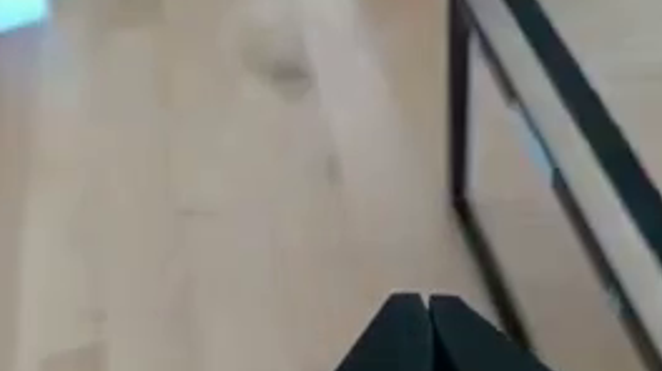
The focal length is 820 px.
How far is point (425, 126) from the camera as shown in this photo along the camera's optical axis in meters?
0.493

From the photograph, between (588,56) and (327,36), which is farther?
(327,36)

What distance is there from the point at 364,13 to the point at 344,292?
23.3 cm

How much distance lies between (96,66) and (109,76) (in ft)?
0.053

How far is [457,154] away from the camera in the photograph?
0.436 metres

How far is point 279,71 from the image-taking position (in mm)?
545

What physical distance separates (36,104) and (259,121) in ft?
0.527

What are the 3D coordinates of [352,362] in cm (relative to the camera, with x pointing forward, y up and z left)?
(8.3, -1.8, -0.2)

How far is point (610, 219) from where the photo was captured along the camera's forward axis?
0.782 feet

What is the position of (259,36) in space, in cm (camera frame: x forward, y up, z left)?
(57.2, 10.4, 4.9)

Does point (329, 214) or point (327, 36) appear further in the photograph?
point (327, 36)

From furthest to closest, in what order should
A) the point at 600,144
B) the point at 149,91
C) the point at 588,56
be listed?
1. the point at 149,91
2. the point at 588,56
3. the point at 600,144

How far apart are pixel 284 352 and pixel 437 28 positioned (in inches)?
10.22

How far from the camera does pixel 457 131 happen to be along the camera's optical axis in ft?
1.399

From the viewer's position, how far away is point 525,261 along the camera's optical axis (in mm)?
420

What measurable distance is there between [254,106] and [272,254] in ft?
0.396

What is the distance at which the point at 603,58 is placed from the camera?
30.1 cm

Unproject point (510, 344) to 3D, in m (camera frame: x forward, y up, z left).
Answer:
(0.088, -0.017, -0.019)

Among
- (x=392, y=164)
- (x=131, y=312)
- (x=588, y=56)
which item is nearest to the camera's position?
(x=588, y=56)

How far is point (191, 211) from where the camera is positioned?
47.4cm

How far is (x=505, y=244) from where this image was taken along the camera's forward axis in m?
0.429

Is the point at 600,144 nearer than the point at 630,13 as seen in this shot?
Yes

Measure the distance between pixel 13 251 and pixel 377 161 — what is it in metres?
0.216
